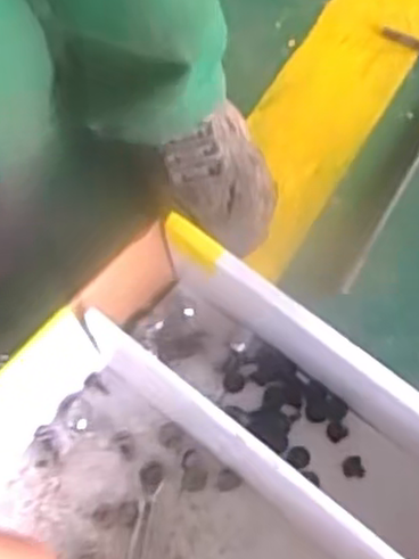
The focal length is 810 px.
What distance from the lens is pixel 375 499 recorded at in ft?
2.095

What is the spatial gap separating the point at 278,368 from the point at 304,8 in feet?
1.352

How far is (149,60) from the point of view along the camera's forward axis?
0.646 m

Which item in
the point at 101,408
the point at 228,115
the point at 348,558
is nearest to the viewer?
the point at 348,558

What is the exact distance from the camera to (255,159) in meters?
0.766

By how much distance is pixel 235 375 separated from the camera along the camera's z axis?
0.701m

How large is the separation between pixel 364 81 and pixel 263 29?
0.409ft

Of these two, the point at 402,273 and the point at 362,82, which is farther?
the point at 362,82

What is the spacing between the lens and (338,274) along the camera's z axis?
73.2 cm

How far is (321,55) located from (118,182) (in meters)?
0.263

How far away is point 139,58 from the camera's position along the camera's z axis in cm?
65.2

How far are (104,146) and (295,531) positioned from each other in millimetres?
389

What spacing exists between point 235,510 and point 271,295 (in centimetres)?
17.7

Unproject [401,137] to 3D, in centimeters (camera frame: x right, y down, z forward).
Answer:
(19.0, -14.1, 79.4)

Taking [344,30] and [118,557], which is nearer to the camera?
[118,557]

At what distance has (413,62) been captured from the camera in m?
0.833

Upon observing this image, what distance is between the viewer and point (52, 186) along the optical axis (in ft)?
2.546

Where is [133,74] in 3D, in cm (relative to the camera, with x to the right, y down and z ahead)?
(-6.2, -16.8, 67.0)

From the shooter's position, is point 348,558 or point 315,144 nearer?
point 348,558

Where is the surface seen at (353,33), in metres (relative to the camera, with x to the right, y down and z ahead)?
(0.153, -0.260, 0.852)

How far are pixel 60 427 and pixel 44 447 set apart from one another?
0.067ft

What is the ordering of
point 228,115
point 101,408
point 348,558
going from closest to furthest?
1. point 348,558
2. point 101,408
3. point 228,115

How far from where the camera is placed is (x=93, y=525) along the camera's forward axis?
2.158 feet
